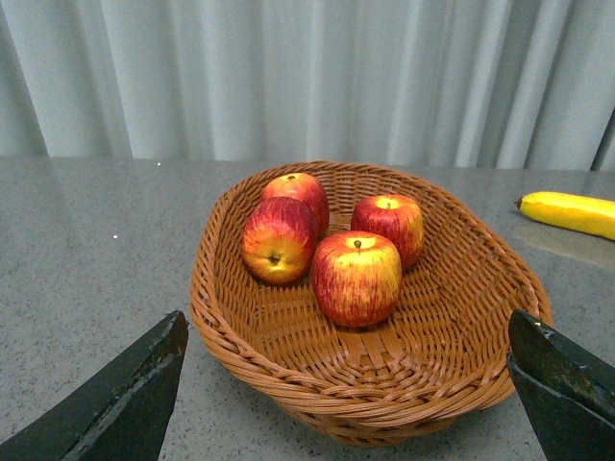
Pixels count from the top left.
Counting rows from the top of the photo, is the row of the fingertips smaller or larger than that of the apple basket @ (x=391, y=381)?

Smaller.

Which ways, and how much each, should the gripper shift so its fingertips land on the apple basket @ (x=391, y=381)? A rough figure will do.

2 inches to the right / 5 inches down / 4 inches forward.

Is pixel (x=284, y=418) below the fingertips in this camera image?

Yes.

